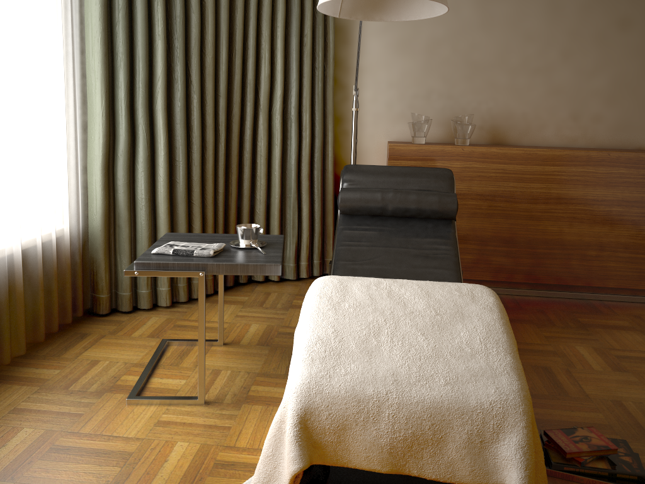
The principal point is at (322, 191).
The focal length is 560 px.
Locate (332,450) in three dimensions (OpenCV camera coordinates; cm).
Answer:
(2, 64, 137)

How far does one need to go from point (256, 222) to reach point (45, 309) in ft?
4.26

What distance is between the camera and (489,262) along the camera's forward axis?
11.1 ft

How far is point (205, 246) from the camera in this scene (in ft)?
6.94

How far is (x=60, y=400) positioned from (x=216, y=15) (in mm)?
2044

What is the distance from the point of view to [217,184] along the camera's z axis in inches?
125

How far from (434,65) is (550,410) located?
2338 millimetres

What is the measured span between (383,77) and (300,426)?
9.10 ft

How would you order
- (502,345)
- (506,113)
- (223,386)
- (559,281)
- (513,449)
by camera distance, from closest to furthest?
(513,449)
(502,345)
(223,386)
(559,281)
(506,113)

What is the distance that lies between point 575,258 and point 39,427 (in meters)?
2.89

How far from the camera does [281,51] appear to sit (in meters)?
3.30

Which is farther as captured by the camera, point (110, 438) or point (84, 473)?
point (110, 438)

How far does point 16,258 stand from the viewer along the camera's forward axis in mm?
2221

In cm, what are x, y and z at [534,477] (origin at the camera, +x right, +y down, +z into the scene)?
(49, 66, 130)

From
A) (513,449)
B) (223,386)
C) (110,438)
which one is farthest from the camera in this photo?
(223,386)

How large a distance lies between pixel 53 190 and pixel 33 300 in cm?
48

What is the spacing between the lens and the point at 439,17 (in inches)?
144

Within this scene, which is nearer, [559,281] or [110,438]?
[110,438]

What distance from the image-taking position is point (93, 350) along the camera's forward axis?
7.96 ft

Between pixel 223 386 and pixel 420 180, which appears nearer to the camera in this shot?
pixel 223 386

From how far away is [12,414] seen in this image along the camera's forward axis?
1.90 m

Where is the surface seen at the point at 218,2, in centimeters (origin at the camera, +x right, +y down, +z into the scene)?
(-57, -103, 303)

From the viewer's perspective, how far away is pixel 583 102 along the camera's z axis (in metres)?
3.63
